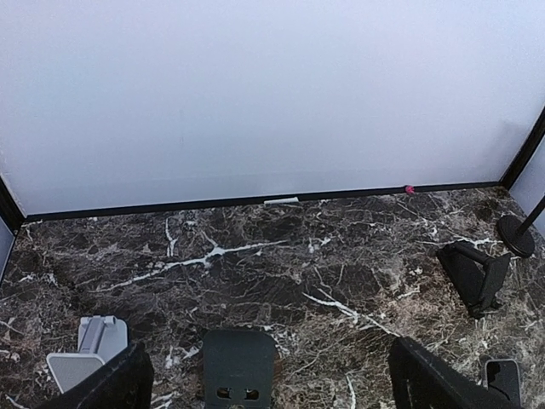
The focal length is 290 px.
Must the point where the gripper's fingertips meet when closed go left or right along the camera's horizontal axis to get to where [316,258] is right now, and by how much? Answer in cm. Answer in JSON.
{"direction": "right", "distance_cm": 7.1}

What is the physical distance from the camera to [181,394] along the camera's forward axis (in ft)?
0.87

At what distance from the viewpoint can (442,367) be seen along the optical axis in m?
0.06

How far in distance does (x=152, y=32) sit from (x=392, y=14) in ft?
1.03

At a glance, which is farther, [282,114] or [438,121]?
[438,121]

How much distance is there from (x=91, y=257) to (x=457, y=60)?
659 millimetres

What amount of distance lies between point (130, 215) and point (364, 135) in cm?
40.5

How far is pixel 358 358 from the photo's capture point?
0.31 metres

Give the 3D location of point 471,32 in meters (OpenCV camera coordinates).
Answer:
(0.337, -0.283, 0.337)

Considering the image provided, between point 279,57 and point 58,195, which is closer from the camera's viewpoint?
point 279,57

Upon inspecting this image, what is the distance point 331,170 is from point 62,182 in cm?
46.7

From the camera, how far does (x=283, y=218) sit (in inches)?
18.18

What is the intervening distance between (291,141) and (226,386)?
349 millimetres

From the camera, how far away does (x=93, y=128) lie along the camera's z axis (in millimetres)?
356

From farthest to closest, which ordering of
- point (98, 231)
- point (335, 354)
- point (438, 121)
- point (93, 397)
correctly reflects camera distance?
point (438, 121) → point (98, 231) → point (335, 354) → point (93, 397)

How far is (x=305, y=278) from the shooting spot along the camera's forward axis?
1.276 ft

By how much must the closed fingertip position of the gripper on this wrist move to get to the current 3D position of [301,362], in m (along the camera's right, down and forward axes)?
(0.039, 0.128, 0.213)

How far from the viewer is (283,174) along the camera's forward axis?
19.27 inches

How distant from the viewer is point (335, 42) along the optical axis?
33.8 centimetres

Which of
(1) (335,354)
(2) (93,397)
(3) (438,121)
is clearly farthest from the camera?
(3) (438,121)

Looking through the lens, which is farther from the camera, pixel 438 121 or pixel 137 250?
pixel 438 121

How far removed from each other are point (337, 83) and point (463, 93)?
0.27m

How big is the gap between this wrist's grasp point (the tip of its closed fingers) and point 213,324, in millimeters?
263

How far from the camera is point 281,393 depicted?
0.911 ft

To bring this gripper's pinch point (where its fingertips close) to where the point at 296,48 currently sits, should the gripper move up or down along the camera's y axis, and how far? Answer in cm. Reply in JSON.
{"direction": "up", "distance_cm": 25.5}

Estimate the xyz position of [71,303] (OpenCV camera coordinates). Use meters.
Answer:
(-0.260, 0.132, 0.317)

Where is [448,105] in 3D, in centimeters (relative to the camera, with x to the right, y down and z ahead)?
(33.3, -18.2, 43.9)
